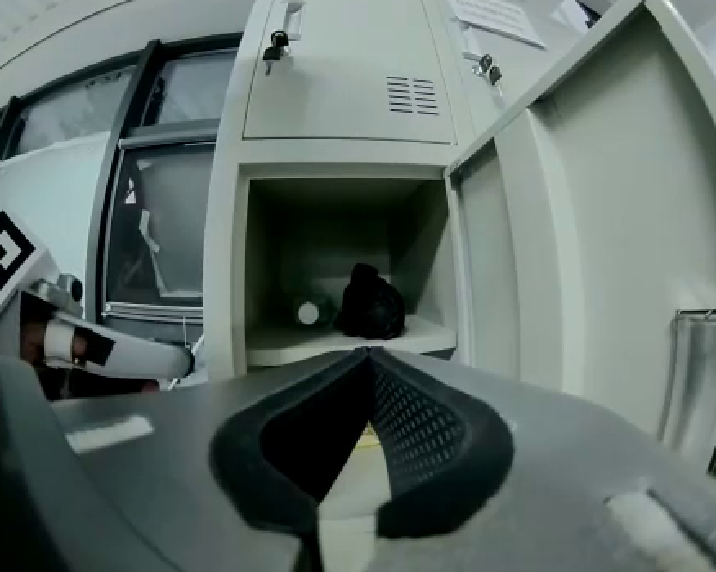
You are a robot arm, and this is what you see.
measured depth of the locker near (344, 64): 23 cm.
farther object (pixel (391, 291) | pixel (327, 139)): Pixel (391, 291).
pixel (394, 95) range from camera: 24 cm.
line length the locker near (344, 64) to pixel (172, 309): 100 cm.
pixel (451, 224) camera distance: 26 cm.
